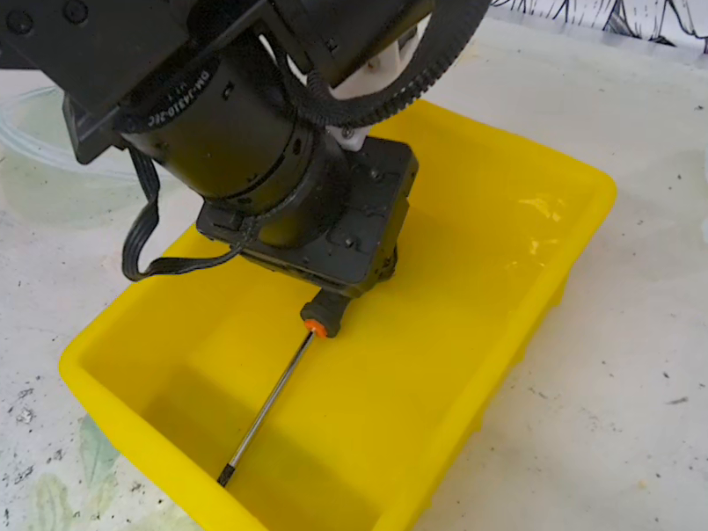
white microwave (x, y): can't see any white microwave
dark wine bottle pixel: not in this picture
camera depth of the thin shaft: 0.327m
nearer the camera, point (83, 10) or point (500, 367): point (83, 10)
